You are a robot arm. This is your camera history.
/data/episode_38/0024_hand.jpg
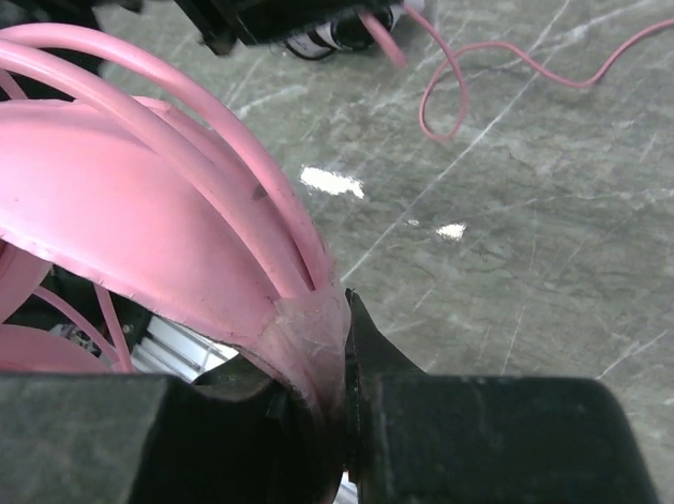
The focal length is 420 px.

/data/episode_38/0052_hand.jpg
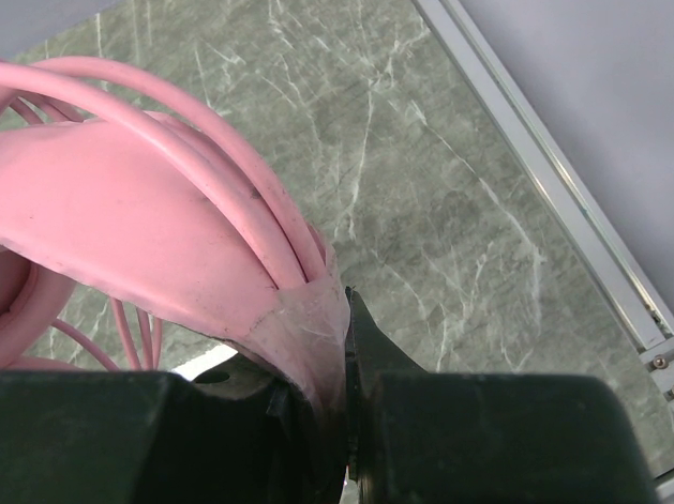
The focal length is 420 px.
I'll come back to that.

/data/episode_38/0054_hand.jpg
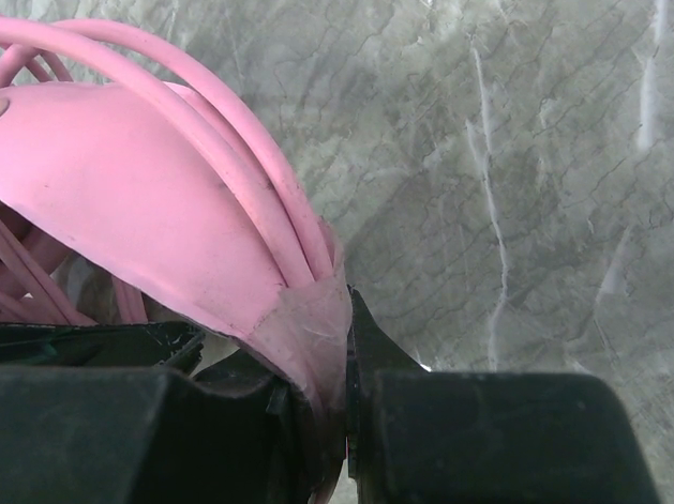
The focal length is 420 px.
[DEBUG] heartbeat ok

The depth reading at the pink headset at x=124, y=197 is 85 millimeters.
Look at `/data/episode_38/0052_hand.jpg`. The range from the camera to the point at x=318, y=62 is 462 millimeters.
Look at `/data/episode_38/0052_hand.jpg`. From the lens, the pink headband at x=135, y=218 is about 84 millimeters away.
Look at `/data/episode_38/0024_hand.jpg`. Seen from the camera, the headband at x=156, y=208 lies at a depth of 84 millimeters.
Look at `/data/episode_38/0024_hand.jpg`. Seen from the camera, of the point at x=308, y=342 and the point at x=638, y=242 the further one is the point at x=638, y=242.
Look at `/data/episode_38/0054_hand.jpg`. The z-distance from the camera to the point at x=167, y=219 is 83 millimeters.
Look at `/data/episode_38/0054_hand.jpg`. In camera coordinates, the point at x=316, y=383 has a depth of 89 millimeters.
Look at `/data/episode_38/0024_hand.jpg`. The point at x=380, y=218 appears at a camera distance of 450 millimeters.
